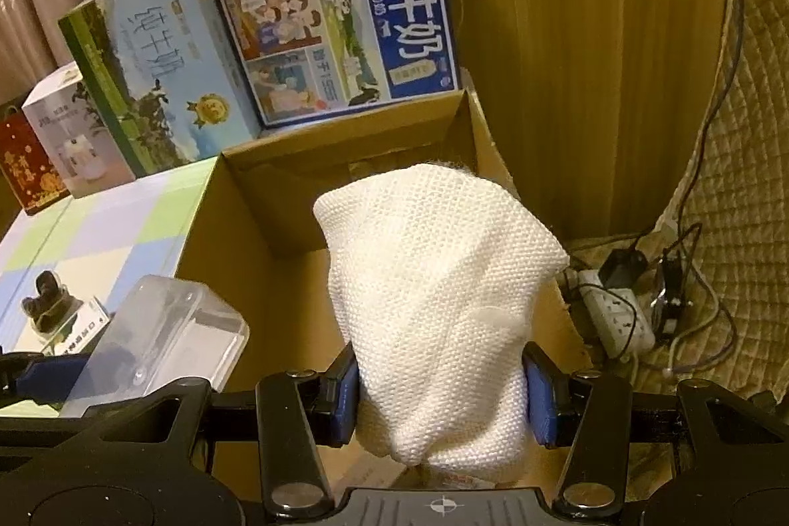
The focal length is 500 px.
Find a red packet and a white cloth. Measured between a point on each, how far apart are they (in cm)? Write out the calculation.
Red packet: pixel (35, 182), depth ≈ 59.0 cm
White cloth: pixel (442, 263), depth ≈ 11.7 cm
Offset across the image ≈ 65.0 cm
Depth offset = 59.0 - 11.7 = 47.3 cm
Straight-line distance = √(offset across the image² + depth offset²) = √(65.0² + 47.3²) = 80.4 cm
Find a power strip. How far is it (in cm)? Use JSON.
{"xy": [611, 317], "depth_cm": 67.3}
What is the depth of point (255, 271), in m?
0.399
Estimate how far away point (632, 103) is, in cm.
78.3
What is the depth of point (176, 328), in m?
0.152
